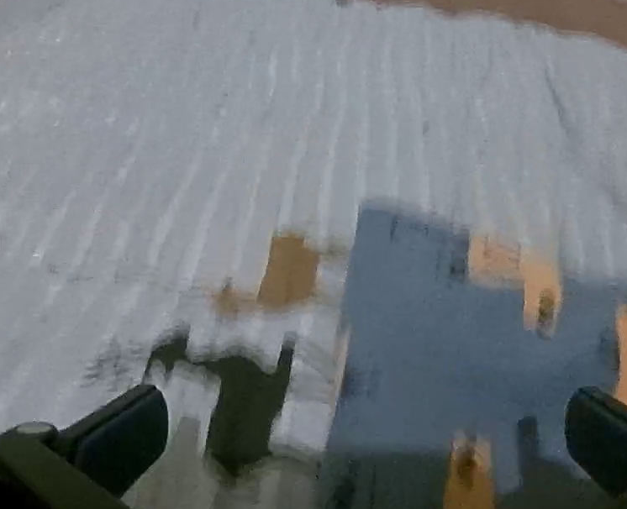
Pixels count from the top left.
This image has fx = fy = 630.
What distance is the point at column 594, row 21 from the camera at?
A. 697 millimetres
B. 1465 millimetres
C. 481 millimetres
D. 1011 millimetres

D. 1011 millimetres

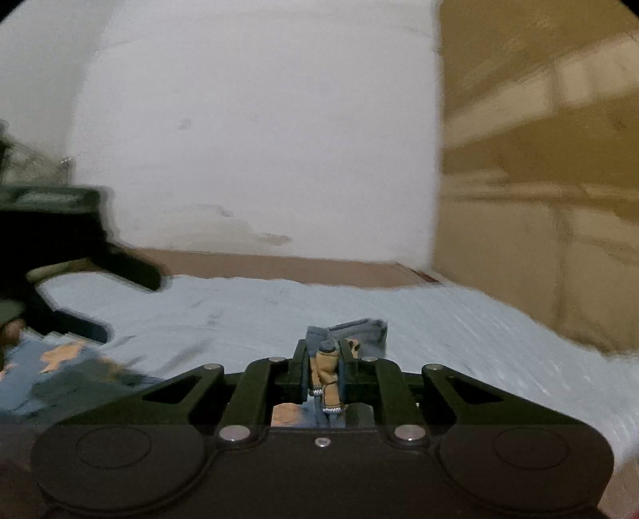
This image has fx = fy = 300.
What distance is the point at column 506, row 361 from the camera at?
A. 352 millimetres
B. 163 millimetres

A. 352 millimetres

